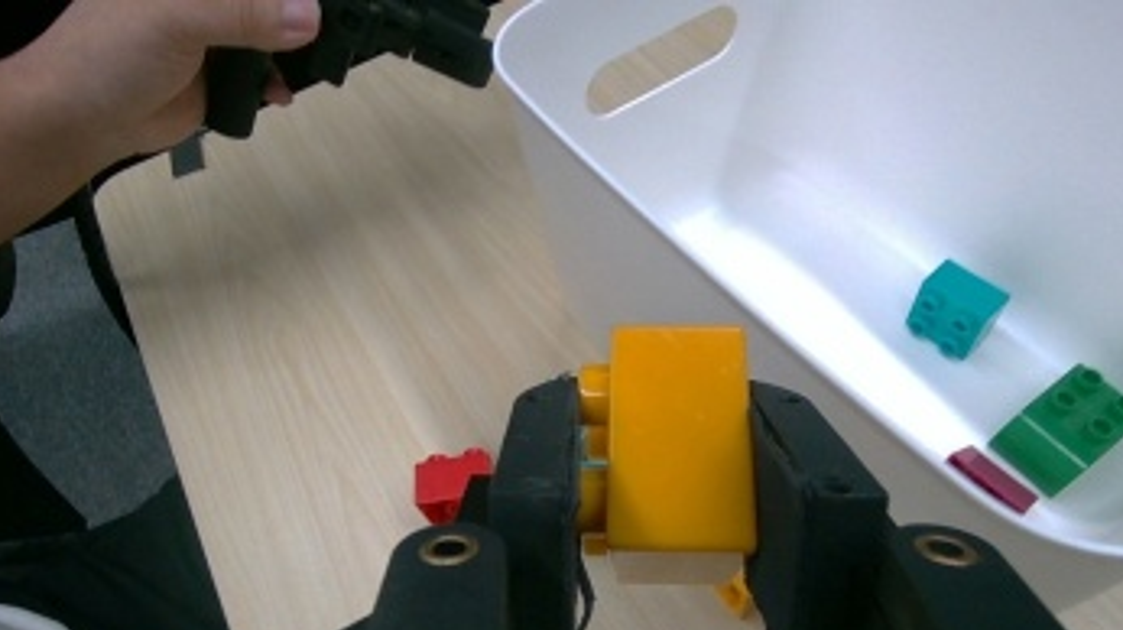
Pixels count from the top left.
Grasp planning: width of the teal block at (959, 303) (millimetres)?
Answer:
32 mm.
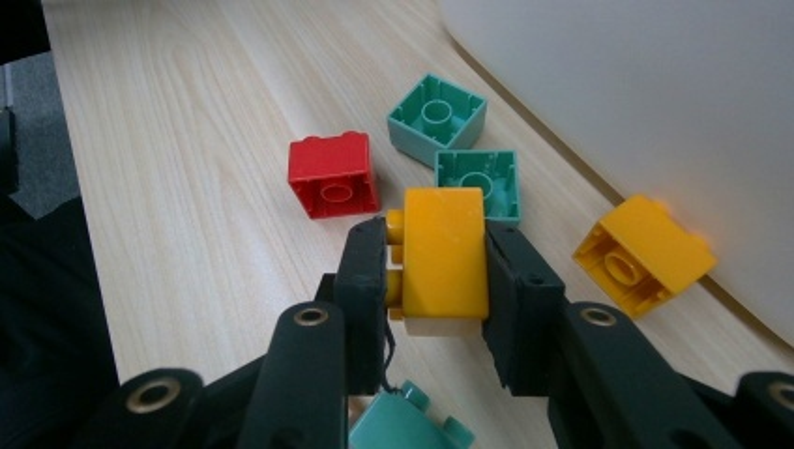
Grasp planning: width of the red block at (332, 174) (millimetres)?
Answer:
31 mm.
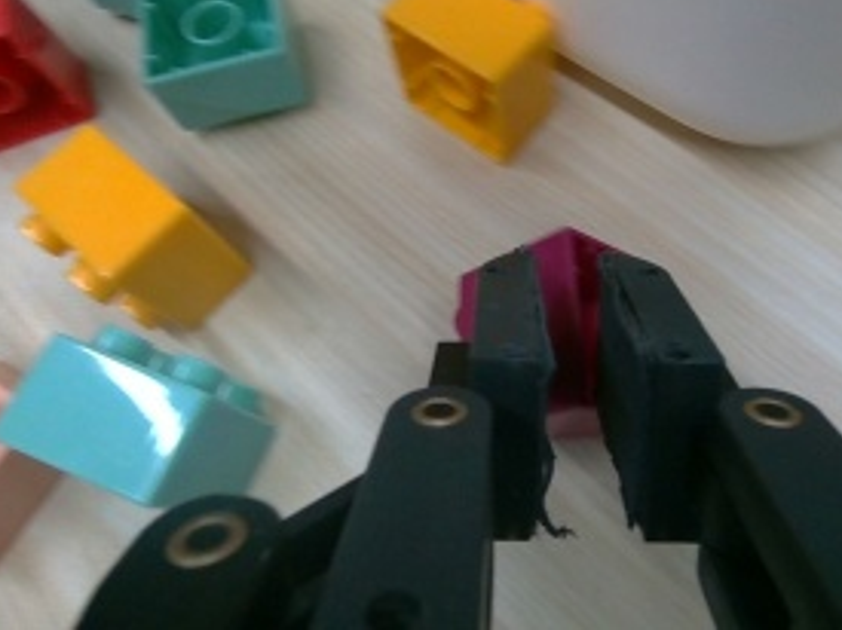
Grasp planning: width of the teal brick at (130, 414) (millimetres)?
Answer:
25 mm.
